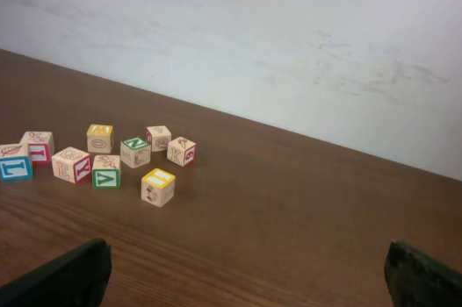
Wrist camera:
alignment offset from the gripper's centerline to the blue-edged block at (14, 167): Left 0.27 m, down 0.08 m
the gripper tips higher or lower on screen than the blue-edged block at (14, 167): Lower
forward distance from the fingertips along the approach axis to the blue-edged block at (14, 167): 0.22 m
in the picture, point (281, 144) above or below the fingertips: Above
